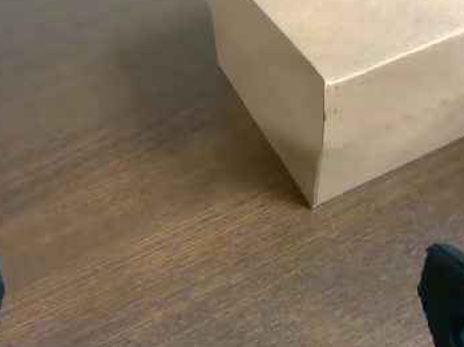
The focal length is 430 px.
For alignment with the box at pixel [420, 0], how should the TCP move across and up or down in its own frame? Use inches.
3.5 in right, 1.4 in up
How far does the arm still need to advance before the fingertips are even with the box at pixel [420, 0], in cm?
Roughly 11.8 cm
